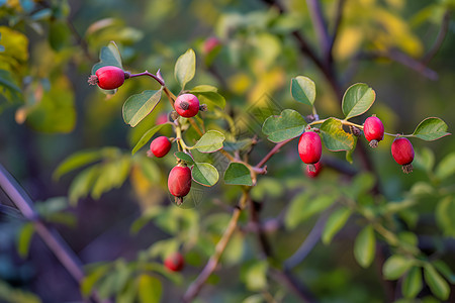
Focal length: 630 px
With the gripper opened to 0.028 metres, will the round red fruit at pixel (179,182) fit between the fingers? Yes
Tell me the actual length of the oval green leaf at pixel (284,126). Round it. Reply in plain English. The actual length of the oval green leaf at pixel (284,126) is close to 0.02 metres.
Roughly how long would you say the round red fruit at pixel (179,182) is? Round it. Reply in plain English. The true length of the round red fruit at pixel (179,182), not its pixel size, is 0.02 metres.
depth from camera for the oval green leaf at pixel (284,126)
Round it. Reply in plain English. The camera's distance to the oval green leaf at pixel (284,126) comes out to 0.32 metres.
